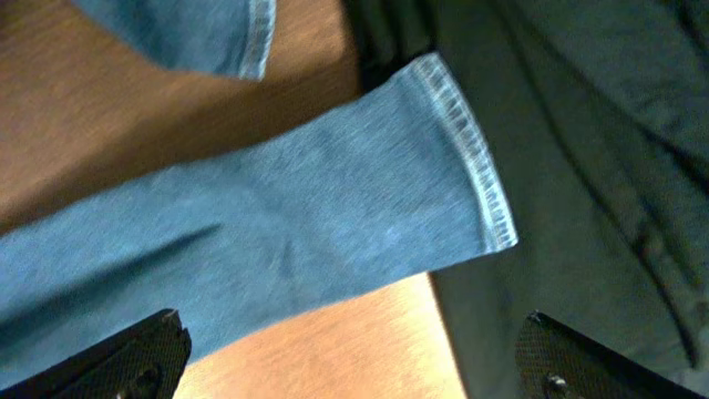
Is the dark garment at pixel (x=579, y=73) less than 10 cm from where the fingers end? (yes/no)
No

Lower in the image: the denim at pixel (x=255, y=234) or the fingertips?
The fingertips are lower in the image.

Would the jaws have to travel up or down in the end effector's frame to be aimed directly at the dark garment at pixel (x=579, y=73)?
Go up.

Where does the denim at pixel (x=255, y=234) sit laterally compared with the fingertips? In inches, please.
2.7 in left, roughly.

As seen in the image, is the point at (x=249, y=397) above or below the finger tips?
The point at (x=249, y=397) appears below the finger tips in the image.

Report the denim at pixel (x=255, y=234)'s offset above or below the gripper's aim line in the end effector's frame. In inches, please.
Move the gripper 2.2 in down.

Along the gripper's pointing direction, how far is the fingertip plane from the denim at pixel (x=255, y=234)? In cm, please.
It's 14.6 cm.

